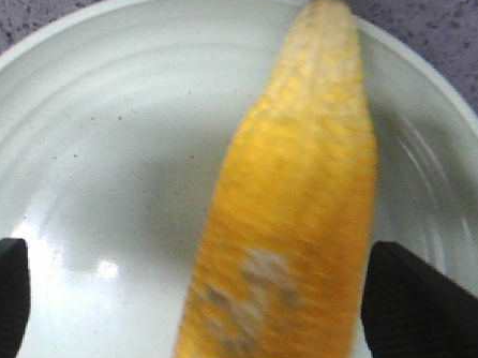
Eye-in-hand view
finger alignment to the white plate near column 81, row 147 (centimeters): 4.1 left / 0.6 up
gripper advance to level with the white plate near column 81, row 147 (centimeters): 6.7
